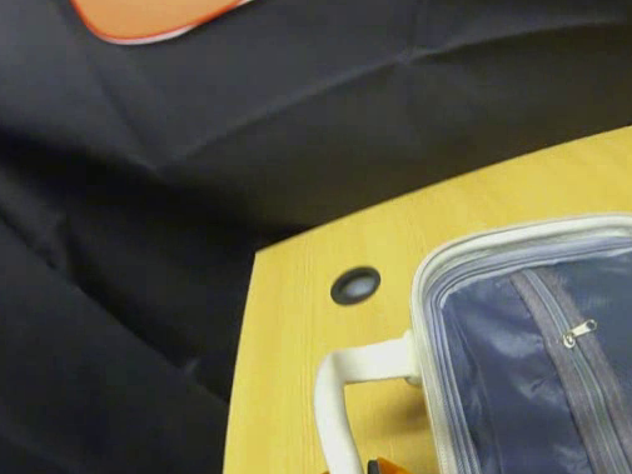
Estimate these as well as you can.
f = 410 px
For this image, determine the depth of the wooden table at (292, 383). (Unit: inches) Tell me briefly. The z-distance from the camera to the wooden table at (292, 383) is 12.3in.
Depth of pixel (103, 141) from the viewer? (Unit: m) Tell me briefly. Along the camera's viewing axis, pixel (103, 141) is 0.409m out.
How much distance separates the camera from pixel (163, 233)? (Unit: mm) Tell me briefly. Measured from the camera, pixel (163, 233) is 483mm away.
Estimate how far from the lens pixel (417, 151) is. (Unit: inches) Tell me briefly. In camera coordinates, pixel (417, 151) has a depth of 17.0in.
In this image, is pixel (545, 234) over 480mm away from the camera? No.
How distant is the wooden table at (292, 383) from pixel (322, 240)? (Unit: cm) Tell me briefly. The segment joining pixel (322, 240) and the wooden table at (292, 383) has a length of 21.4cm.
